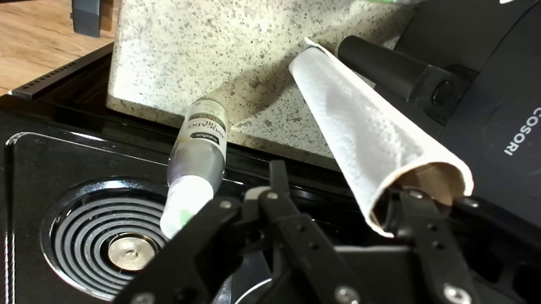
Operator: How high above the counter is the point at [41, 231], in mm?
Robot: Measured up from the counter, the point at [41, 231] is at 56 mm.
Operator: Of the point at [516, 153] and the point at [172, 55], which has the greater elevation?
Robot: The one that's higher is the point at [516, 153].
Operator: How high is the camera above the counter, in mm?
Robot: The camera is 391 mm above the counter.
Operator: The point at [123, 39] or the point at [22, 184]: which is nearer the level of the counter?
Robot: The one that's lower is the point at [123, 39].
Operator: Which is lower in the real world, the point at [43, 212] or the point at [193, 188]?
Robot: The one that's lower is the point at [43, 212].
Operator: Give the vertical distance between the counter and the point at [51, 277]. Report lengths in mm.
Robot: Relative to the counter, the height of the point at [51, 277] is 54 mm.
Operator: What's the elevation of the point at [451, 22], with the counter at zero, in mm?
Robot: Relative to the counter, the height of the point at [451, 22] is 90 mm.
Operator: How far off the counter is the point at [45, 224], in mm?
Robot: Measured up from the counter, the point at [45, 224] is at 57 mm.
